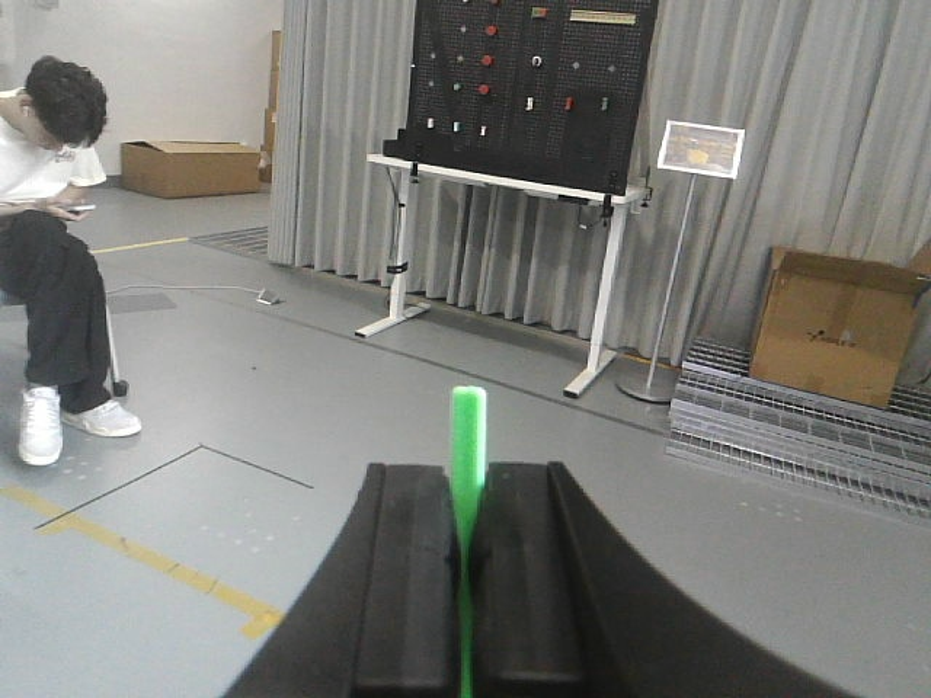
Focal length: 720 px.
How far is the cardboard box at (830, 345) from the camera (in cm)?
276.8
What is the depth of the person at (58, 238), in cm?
207.3
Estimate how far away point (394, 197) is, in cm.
387.1
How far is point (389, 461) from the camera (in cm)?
221.1
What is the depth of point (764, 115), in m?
3.115
